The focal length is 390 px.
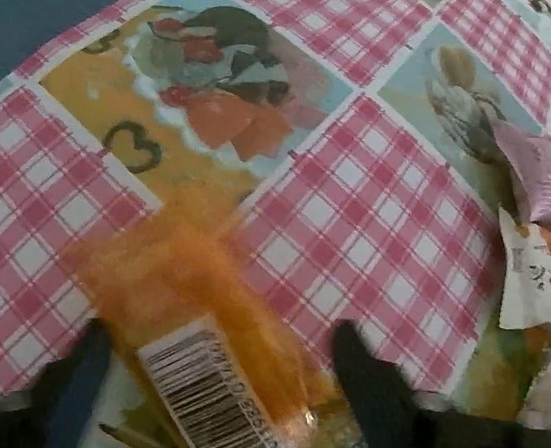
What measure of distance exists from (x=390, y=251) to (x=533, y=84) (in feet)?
0.77

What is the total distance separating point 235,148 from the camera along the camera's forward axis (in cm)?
16.7

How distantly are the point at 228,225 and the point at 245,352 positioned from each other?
0.06m

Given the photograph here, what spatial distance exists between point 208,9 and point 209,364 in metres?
0.18

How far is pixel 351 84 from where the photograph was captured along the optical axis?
0.20 meters

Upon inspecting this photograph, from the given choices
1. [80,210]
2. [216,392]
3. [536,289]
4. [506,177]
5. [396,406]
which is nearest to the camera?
[396,406]

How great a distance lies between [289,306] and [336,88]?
0.376ft

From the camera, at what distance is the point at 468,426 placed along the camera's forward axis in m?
0.07

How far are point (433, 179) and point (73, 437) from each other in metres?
0.19

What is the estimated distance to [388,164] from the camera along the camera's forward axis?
18.6cm

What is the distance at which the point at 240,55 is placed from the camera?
0.18m

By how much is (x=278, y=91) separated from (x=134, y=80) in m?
0.07

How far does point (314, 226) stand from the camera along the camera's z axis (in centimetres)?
16.5

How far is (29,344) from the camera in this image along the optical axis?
4.63 inches

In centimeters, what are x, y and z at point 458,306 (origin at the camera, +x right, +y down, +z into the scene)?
(9.2, 4.0, 17.4)

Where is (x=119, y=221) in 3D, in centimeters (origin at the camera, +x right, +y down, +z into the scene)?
(-6.1, -0.1, 14.4)

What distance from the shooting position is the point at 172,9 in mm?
184

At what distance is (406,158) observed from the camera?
0.19m

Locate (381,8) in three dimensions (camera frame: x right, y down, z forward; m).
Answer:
(0.078, -0.146, 0.230)

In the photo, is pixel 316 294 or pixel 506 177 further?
pixel 506 177

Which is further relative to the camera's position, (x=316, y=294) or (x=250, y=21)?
(x=250, y=21)

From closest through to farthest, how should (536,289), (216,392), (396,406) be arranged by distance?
(396,406), (216,392), (536,289)

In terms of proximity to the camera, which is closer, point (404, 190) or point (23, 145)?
point (23, 145)
